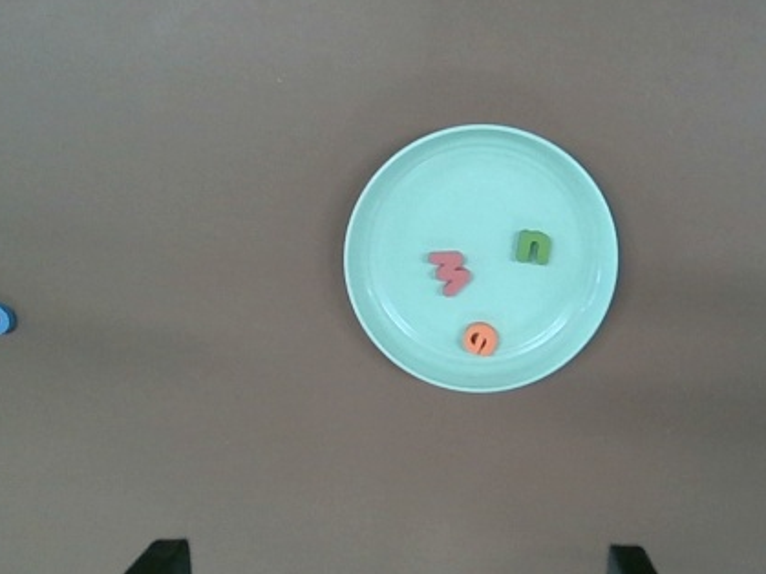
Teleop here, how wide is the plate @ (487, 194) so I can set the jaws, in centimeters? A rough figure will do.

I'd put it at 20 cm.

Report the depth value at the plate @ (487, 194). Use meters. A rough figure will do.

Approximately 0.52 m.

